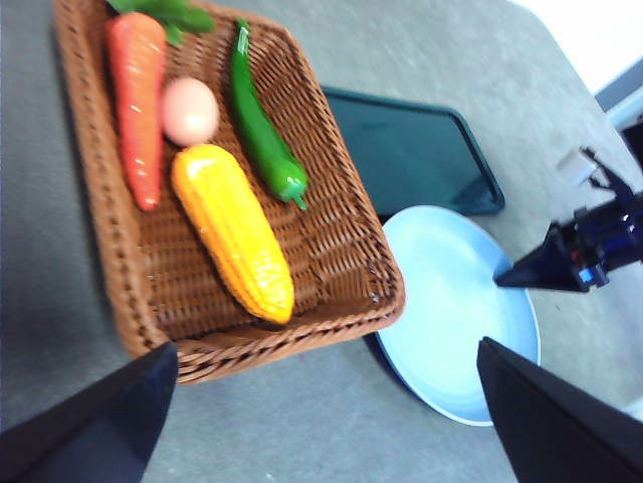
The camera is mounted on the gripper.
Would a person carrying the green pepper over to the carrot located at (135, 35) have to move it toward the right or the left side of the photo?
(a) right
(b) left
-> (b) left
Does the corn measure wider than 0.8 inches?
(a) Yes
(b) No
-> (a) Yes
which direction does the green pepper need to be dragged to reach the brown wicker basket located at (168, 294), right or left?
(a) right
(b) left
-> (b) left
Pick up or down. In the frame, which way is the brown wicker basket located at (168, 294) from the corn?
(a) up
(b) down
-> (b) down
What displacement of the carrot located at (135, 35), in camera-frame left/right, up/down and forward/back, would make it coincide with the pinkish egg located at (188, 103)?
(a) right: 1.2 inches, then up: 1.6 inches, then forward: 0.8 inches
(b) left: 1.2 inches, then up: 1.6 inches, then forward: 0.8 inches
(c) left: 1.2 inches, then down: 1.6 inches, then forward: 0.8 inches
(d) right: 1.2 inches, then down: 1.6 inches, then forward: 0.8 inches
-> (d) right: 1.2 inches, then down: 1.6 inches, then forward: 0.8 inches
Move the corn, not the camera: which way, horizontally, gets it centred in the image?
(a) left
(b) right
-> (b) right
